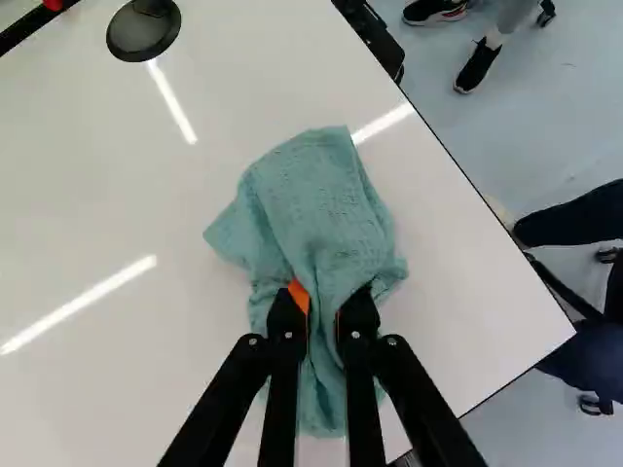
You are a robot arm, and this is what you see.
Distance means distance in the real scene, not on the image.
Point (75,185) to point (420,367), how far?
0.348 m.
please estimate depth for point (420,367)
0.109 m.
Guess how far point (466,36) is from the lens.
1.091 m.
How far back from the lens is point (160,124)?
0.240 m.
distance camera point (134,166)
0.236 m.
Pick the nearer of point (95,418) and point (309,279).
Point (309,279).
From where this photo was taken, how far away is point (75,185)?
0.237 m.
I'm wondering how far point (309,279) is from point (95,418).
0.261 m.
